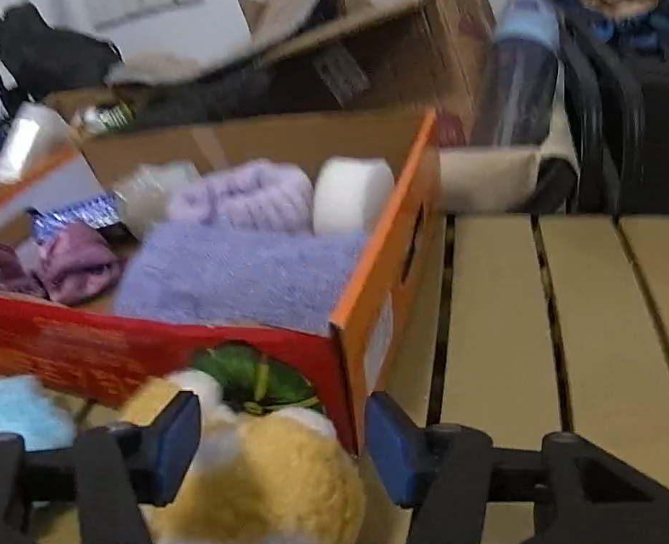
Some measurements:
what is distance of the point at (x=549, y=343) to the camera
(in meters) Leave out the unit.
0.247
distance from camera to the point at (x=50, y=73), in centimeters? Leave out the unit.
73.3
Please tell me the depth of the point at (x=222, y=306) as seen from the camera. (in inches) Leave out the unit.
9.5
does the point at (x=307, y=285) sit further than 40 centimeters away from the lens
no
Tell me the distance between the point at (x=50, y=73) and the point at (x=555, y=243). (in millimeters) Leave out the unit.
782
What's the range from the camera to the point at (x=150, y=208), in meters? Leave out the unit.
0.357
